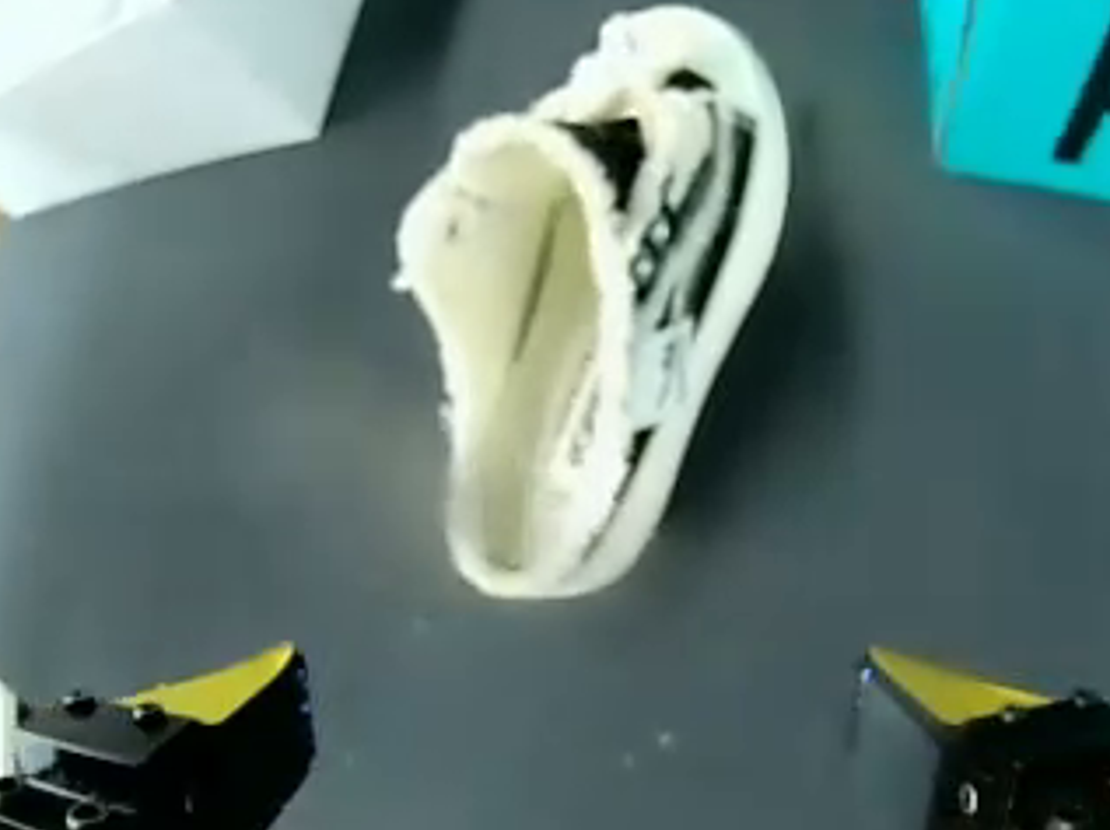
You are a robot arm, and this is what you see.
Input: To pick up the shoe seen at (572, 397), how wide is it across?
Output: 135 mm
Input: What is the distance between the camera and the white box seen at (159, 22)?
Output: 292 mm
